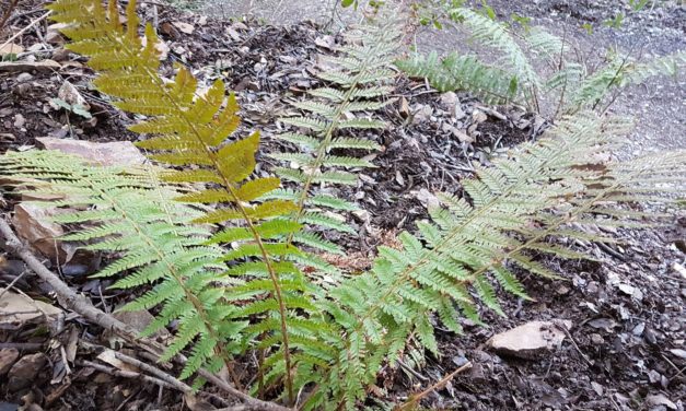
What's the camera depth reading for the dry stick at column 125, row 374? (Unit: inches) 41.5in
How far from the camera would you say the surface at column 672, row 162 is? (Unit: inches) 44.7in
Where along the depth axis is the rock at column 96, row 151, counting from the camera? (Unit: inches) 53.5in
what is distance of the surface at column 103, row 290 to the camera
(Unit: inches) 46.5in
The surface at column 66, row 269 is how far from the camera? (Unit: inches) 46.8in
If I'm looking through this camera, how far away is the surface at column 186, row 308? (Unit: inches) 41.5in
